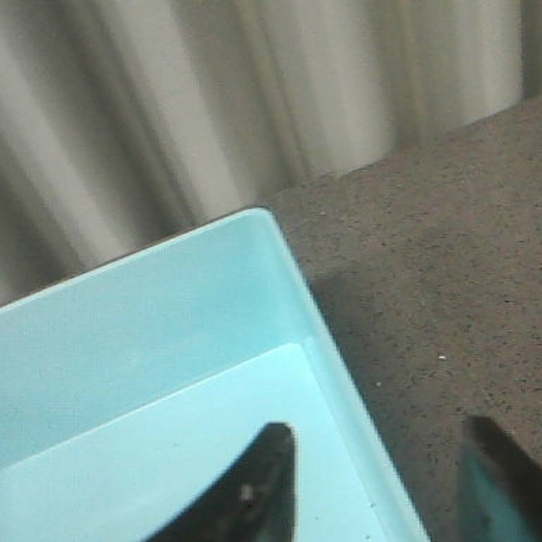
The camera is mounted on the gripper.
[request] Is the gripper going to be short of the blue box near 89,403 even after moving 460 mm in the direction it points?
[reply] No
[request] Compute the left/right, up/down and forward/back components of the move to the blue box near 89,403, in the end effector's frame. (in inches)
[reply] Left by 6.1 in, down by 4.6 in, forward by 9.9 in
